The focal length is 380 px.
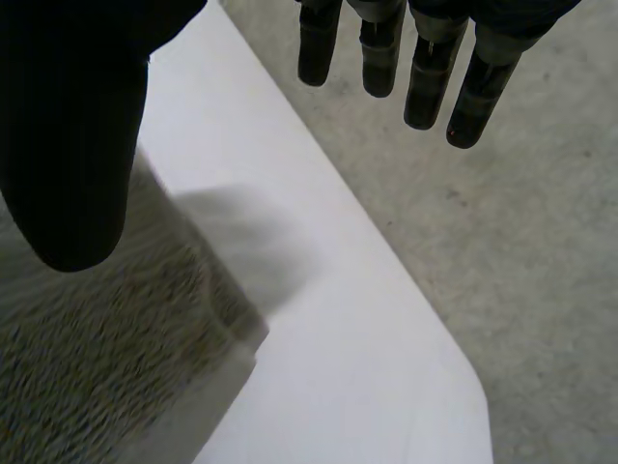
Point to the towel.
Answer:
(88,367)

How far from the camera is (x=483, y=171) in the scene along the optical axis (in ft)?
1.647

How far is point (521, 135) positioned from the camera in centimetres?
47.3

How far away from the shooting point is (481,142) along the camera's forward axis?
49.5cm

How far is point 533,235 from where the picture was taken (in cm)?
49.7

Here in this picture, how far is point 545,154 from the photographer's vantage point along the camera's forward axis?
1.534 ft

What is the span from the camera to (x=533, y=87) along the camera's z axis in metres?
0.455

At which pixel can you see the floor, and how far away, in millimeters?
(521, 243), 505 millimeters

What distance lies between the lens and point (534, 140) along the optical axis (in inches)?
18.44

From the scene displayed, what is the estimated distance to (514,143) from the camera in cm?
47.9
